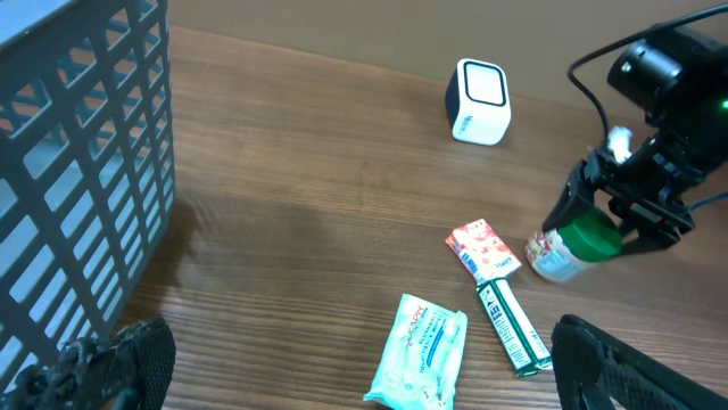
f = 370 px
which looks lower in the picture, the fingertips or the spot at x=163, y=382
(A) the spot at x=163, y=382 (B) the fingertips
A
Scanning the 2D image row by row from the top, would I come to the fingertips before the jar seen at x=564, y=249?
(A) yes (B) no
B
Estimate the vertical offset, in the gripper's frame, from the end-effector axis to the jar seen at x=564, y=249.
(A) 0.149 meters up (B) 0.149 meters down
B
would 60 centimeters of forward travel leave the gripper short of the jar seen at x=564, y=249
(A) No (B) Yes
A
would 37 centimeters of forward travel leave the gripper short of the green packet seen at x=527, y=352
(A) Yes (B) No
B
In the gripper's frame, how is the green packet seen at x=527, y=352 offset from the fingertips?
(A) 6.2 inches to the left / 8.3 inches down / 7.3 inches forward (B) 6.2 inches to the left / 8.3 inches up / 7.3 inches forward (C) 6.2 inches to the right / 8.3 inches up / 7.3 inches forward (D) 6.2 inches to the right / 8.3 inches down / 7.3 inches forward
D
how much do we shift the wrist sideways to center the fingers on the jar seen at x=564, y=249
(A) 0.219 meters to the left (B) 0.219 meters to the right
B
